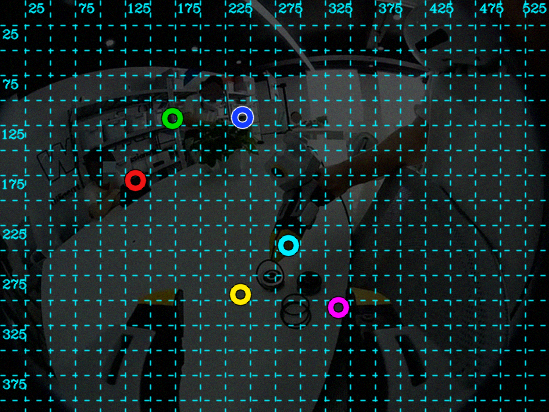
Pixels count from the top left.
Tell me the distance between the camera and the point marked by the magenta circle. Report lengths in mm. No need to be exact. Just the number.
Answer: 239
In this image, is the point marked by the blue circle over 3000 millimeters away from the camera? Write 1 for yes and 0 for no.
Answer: 1
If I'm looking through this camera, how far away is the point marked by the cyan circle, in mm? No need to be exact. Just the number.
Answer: 253
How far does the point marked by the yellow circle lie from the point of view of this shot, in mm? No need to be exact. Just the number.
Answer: 284
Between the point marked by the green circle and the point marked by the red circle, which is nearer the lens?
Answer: point marked by the red circle
